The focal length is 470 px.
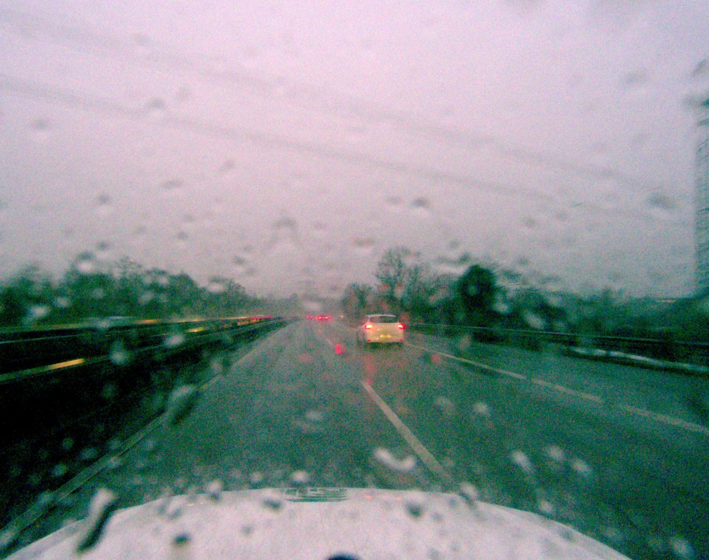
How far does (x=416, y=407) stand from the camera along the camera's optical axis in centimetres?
754

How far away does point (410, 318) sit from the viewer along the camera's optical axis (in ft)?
64.5

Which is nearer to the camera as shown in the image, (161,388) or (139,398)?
(139,398)

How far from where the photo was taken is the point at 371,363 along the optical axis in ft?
63.4

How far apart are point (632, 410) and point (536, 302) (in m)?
13.4

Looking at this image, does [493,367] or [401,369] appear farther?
[401,369]

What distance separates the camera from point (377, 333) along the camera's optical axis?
1957 cm

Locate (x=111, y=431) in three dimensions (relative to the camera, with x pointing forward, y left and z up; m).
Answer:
(5.84, 3.22, -1.96)

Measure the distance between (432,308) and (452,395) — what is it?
42.3 meters

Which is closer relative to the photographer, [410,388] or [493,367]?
[410,388]

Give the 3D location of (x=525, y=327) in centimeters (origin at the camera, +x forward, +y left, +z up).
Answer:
(2071, -700, -197)

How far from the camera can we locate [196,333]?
16116 millimetres

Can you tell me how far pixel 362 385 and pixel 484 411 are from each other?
10.2ft

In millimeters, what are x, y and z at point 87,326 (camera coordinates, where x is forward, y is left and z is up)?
(9360, 5639, -952)

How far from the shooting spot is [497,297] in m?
37.4

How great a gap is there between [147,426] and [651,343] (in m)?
13.5

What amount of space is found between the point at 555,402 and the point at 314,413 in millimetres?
4132

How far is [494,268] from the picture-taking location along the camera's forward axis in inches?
1404

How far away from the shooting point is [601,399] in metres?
8.44

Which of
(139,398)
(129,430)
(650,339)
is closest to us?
(129,430)

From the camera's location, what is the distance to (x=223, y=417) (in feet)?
22.3

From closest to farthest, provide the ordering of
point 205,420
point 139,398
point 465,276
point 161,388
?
point 205,420 → point 139,398 → point 161,388 → point 465,276

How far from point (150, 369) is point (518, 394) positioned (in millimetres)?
7705
